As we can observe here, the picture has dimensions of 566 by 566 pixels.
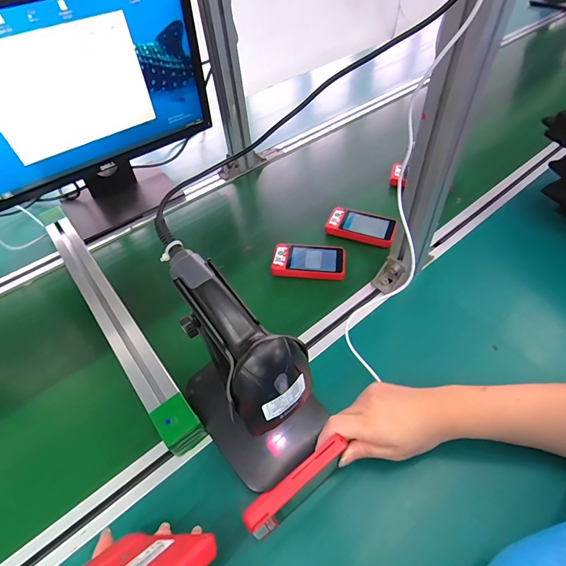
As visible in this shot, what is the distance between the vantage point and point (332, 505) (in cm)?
39.7

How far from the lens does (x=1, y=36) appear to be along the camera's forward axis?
1.496 feet

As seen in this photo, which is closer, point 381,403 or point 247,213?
point 381,403

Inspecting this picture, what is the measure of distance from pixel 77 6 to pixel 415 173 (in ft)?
1.708

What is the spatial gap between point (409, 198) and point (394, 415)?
0.916 feet

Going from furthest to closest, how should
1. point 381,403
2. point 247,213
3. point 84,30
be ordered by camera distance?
point 247,213, point 84,30, point 381,403

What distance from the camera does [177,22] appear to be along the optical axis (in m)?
0.571

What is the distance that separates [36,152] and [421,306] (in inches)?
31.24

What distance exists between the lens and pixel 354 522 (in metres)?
0.387

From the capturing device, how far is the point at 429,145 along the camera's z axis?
392 millimetres

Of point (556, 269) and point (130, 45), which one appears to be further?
point (556, 269)

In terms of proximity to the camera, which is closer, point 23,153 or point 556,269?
point 23,153

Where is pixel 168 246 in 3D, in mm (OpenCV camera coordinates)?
(-94, -30, 284)

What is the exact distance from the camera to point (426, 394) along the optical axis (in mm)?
373

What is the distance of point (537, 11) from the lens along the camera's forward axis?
129.3 cm

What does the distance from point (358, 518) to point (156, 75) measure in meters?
0.739

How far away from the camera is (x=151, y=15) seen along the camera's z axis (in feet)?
1.789

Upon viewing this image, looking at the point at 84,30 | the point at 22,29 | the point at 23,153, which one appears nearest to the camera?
the point at 22,29

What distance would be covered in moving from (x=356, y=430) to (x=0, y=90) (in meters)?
0.659

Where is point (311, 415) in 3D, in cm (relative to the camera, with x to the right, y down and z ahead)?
(3.4, 15.9, 41.3)

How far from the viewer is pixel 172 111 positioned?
0.674m

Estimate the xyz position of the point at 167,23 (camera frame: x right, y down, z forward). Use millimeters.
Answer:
(-189, -423, 563)

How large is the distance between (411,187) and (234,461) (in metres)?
0.398
